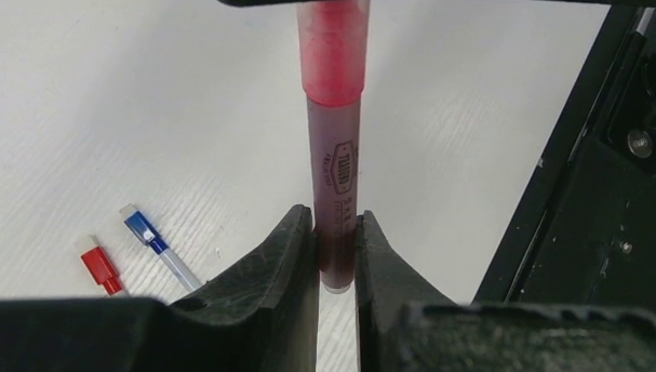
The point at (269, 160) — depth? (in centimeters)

About 37.0 centimeters.

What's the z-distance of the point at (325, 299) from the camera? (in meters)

It's 0.363 meters away.

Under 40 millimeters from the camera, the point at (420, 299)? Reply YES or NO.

NO.

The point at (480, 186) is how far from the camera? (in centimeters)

I'd say 40.6 centimeters.

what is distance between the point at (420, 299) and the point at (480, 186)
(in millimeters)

It's about 350 millimeters.

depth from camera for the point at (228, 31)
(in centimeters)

Approximately 38.1 centimeters.

